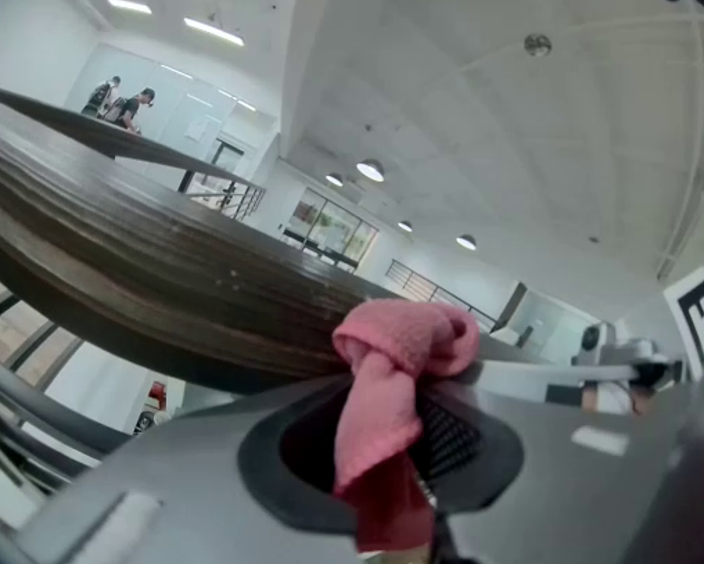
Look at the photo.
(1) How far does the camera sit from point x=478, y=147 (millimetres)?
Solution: 2929
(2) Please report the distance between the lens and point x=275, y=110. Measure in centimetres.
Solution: 341.1
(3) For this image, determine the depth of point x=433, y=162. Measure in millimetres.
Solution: 4144
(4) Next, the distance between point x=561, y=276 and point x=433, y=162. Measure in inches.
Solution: 155.0
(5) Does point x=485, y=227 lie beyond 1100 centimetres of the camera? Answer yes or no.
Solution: No.
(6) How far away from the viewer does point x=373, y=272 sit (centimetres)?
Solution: 872.4
